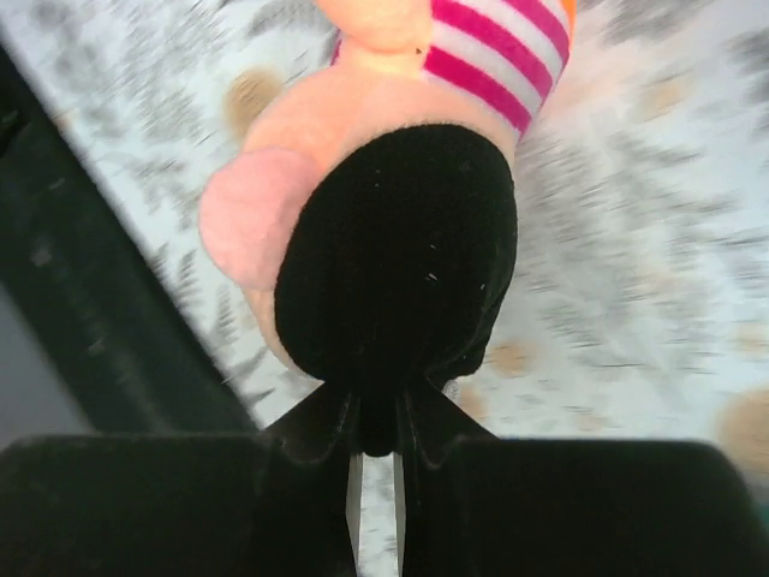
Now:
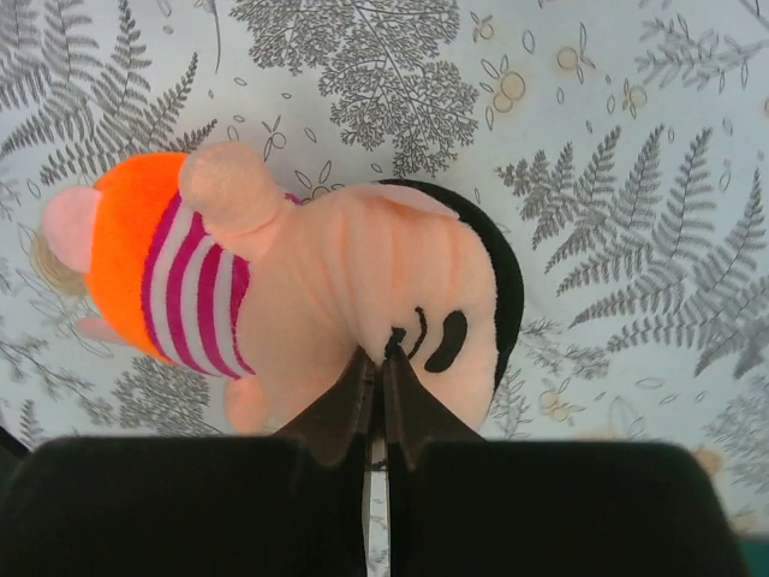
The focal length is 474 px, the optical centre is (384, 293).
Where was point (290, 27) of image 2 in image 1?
out of view
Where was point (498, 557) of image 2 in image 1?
on the gripper
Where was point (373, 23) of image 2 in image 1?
out of view
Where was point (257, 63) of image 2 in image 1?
out of view
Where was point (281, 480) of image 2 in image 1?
on the gripper
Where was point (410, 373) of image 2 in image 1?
on the gripper
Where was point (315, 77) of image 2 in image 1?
out of view
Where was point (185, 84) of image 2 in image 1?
out of view
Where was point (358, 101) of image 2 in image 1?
out of view
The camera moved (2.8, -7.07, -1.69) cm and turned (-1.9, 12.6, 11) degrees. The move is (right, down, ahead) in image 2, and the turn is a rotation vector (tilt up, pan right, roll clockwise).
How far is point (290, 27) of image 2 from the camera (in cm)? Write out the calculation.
Match in image 1: out of view, so can't triangulate
Estimated depth ≈ 19.9 cm
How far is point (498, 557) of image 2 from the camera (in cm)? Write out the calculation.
Match in image 1: it moves with the camera, so can't triangulate
Estimated depth ≈ 2.9 cm
